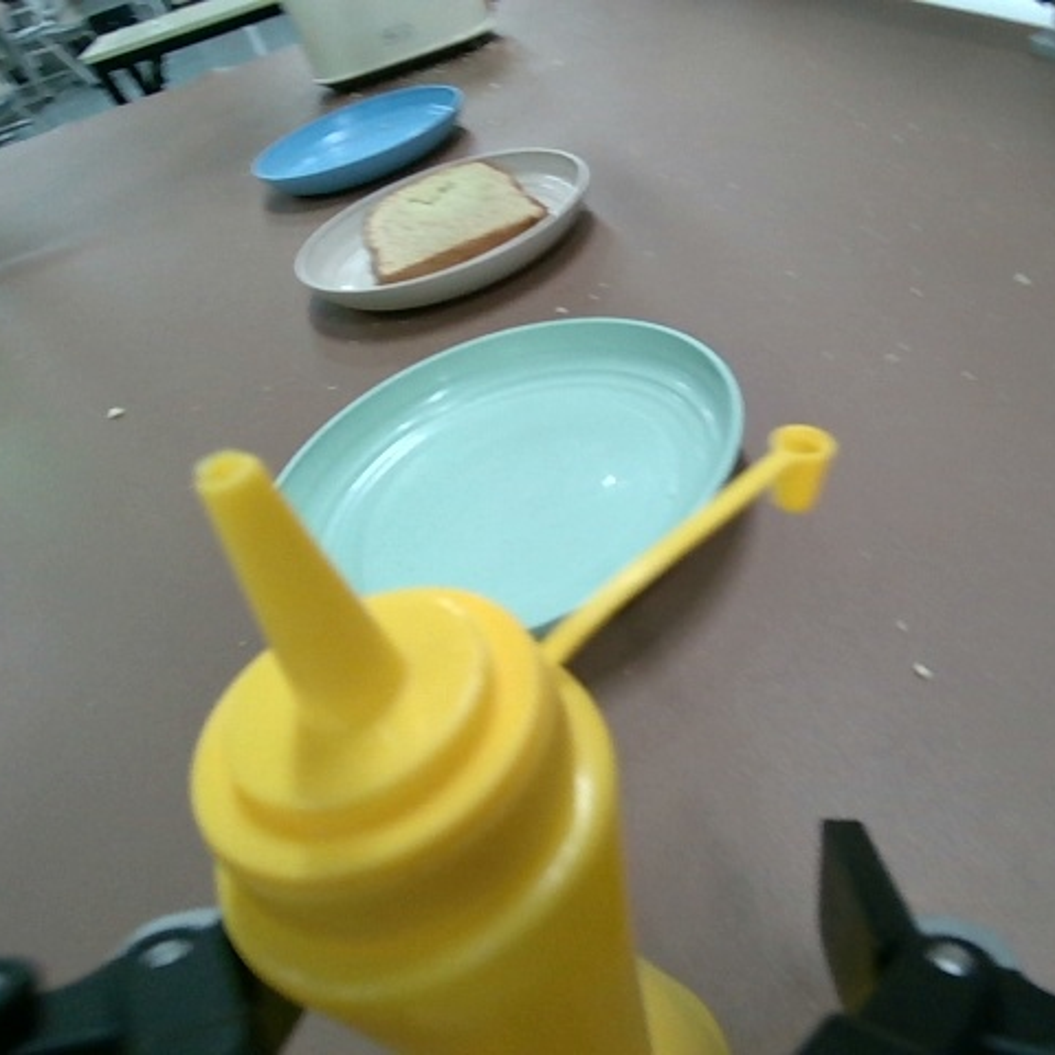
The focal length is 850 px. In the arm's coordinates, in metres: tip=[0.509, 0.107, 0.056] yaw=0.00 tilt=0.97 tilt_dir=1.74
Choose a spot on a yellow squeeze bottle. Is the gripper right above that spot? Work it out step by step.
Yellow squeeze bottle: at (403, 781)
Where the gripper would land: (670, 966)
Error right in the picture ~ 0.007 m, ignoring height (the point only appears left of the landing spot because of the viewpoint)
Error up in the picture ~ -0.037 m, ignoring height (the point only appears above the landing spot because of the viewpoint)
Picture right, in the arm's axes = (cos(yaw), sin(yaw)) = (cos(0.00), sin(0.00)) = (1.000, 0.000)
Picture up, in the arm's axes = (-sin(yaw), cos(yaw)) = (0.000, 1.000)
Move = error right * picture right + error up * picture up = 0.007 * (1.000, 0.000) + (-0.037) * (0.000, 1.000) = (0.007, -0.037) m
New position = tip + move = (0.509, 0.107) + (0.007, -0.037) = (0.516, 0.070) m
Length of the move = sqrt(0.007**2 + (-0.037)**2) = 0.038 m
Lined up (within 0.02 m)? 0.038 >= 0.02, so no
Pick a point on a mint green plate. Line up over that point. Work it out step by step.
Mint green plate: at (515, 467)
Where the gripper would land: (670, 966)
Error right in the picture ~ -0.059 m
Error up in the picture ~ 0.206 m
Picture right, in the arm's axes = (cos(yaw), sin(yaw)) = (cos(0.00), sin(0.00)) = (1.000, 0.000)
Picture up, in the arm's axes = (-sin(yaw), cos(yaw)) = (0.000, 1.000)
Move = error right * picture right + error up * picture up = -0.059 * (1.000, 0.000) + 0.206 * (0.000, 1.000) = (-0.059, 0.206) m
New position = tip + move = (0.509, 0.107) + (-0.059, 0.206) = (0.450, 0.313) m
Length of the move = sqrt((-0.059)**2 + 0.206**2) = 0.214 m
Already lined up (within 0.02 m)? 0.214 >= 0.02, so no
